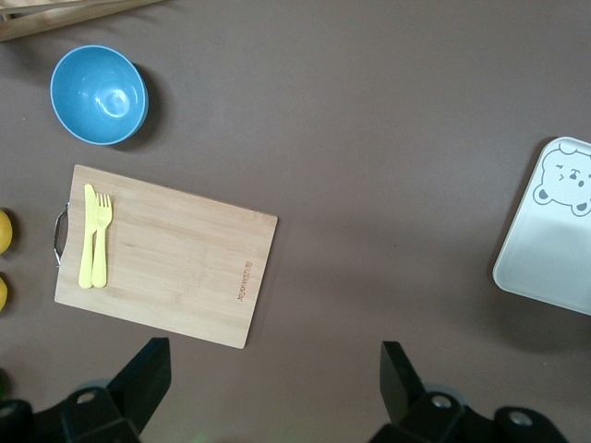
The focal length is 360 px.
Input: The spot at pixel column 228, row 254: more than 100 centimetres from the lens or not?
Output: no
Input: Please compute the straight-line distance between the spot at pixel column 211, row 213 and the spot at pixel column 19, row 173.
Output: My estimate is 31.7 centimetres.
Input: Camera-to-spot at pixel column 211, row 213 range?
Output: The spot at pixel column 211, row 213 sits about 57.3 centimetres away.
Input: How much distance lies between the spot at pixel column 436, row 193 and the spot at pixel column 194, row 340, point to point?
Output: About 48.0 centimetres apart.
